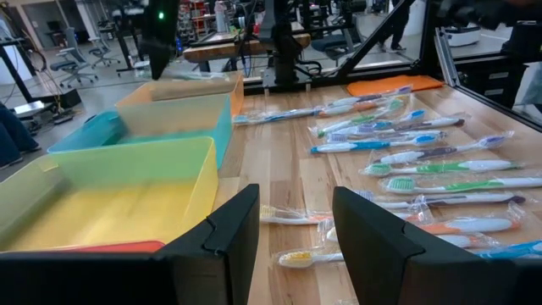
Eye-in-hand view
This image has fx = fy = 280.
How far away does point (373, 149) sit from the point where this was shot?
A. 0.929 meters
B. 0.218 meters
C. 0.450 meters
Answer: C. 0.450 meters
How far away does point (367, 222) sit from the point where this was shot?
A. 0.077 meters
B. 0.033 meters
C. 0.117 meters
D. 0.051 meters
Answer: A. 0.077 meters
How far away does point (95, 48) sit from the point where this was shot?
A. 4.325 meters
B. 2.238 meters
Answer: A. 4.325 meters
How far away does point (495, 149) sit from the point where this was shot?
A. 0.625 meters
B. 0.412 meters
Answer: B. 0.412 meters
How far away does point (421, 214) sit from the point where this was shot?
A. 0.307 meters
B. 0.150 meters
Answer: A. 0.307 meters
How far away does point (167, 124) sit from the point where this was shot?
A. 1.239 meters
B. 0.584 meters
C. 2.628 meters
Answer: B. 0.584 meters
